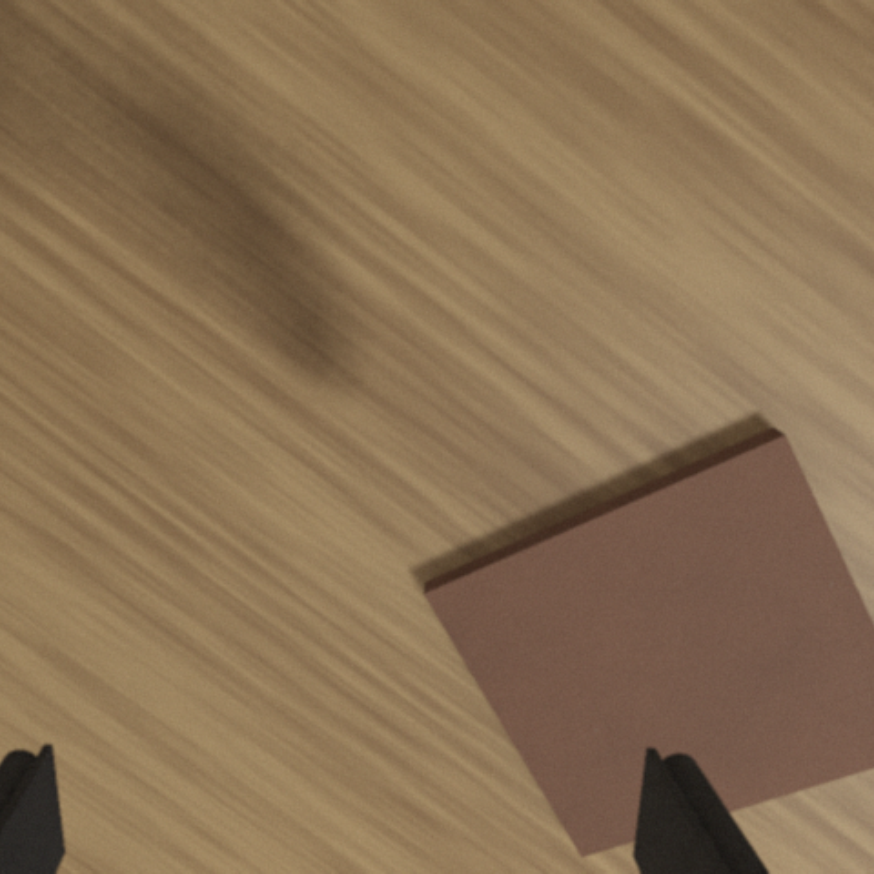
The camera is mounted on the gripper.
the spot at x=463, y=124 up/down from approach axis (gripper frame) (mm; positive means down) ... -121
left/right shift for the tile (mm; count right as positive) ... 99
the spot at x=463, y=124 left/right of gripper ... right
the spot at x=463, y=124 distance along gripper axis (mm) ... 102
